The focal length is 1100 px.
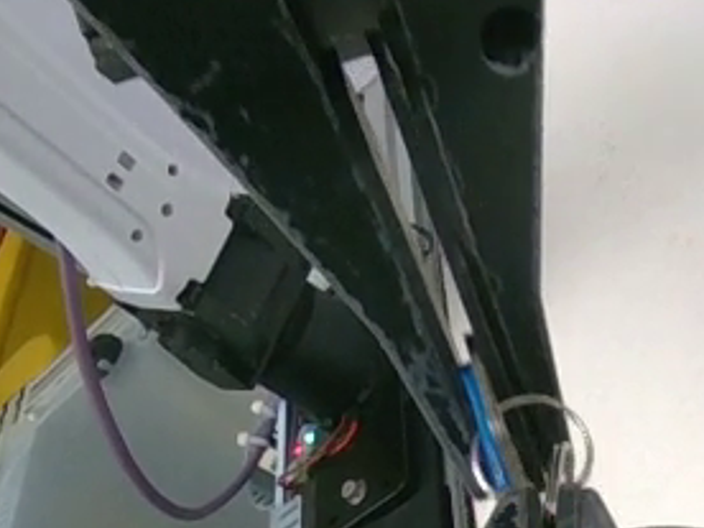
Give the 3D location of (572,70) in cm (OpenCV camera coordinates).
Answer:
(13.3, -11.6, 66.0)

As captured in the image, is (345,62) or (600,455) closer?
(345,62)

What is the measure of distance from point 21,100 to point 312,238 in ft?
1.264

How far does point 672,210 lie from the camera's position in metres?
0.517

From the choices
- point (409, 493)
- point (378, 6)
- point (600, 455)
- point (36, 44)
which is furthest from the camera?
point (409, 493)

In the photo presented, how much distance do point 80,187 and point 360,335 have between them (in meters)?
0.172

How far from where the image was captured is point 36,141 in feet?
1.686

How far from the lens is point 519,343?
161 mm

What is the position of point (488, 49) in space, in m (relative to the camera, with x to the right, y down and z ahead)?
(0.017, -0.026, 0.138)

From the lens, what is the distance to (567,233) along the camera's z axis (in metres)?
0.573

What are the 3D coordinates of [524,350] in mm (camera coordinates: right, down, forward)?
(26, 13, 162)

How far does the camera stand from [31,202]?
1.744 feet

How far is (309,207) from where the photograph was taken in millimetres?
146

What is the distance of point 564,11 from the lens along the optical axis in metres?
0.706

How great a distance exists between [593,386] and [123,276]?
23.5cm

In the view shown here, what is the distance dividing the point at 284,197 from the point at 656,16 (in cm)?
52.5

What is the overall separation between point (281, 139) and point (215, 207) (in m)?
0.459

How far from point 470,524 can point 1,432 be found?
2.279ft

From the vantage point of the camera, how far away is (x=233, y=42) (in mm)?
129

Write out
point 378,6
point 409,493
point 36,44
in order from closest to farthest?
point 378,6 → point 36,44 → point 409,493

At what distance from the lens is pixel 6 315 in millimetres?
3097

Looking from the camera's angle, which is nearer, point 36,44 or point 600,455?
point 600,455
